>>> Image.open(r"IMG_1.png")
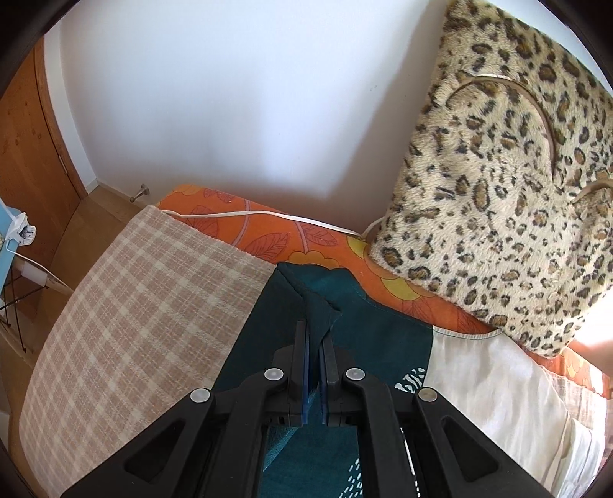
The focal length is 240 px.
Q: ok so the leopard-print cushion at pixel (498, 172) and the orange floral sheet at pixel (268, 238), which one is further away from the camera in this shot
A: the orange floral sheet
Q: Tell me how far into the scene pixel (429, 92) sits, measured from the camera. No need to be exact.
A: 0.15 m
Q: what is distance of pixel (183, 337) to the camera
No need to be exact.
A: 0.22 m
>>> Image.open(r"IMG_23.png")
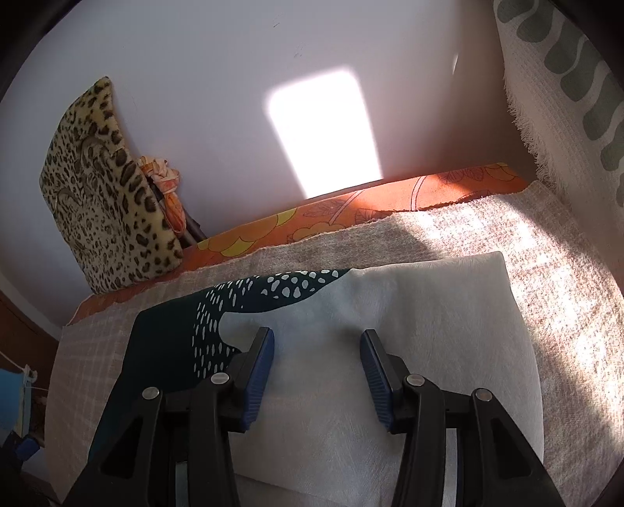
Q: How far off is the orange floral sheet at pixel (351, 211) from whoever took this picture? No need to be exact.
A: 0.26 m
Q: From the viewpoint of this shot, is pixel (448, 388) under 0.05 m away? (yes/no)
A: no
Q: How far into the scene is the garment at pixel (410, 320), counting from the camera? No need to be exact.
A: 0.11 m
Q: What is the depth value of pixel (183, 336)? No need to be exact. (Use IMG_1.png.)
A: 0.22 m
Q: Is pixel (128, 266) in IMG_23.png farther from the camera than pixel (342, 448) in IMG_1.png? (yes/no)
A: yes
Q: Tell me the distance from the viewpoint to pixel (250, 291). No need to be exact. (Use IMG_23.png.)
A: 0.14 m
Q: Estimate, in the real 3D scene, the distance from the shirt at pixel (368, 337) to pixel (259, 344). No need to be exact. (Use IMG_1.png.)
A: 0.10 m
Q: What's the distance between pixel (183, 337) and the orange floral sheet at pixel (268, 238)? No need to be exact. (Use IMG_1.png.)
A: 0.16 m
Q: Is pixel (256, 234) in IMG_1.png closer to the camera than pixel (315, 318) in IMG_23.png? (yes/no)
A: no
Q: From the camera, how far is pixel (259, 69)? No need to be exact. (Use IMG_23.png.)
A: 0.22 m
